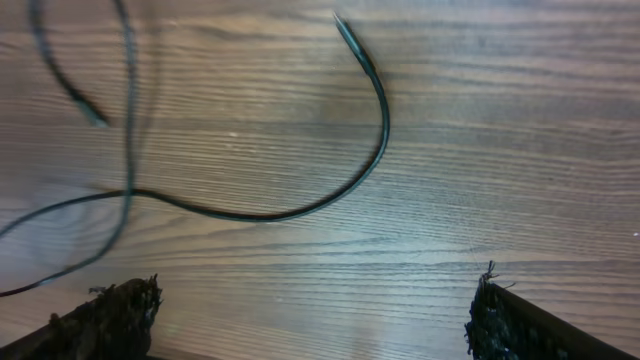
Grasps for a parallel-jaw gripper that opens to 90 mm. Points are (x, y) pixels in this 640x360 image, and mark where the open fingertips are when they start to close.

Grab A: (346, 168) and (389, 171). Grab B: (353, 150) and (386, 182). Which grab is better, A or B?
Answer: B

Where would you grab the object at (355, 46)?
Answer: [[355, 160], [377, 181]]

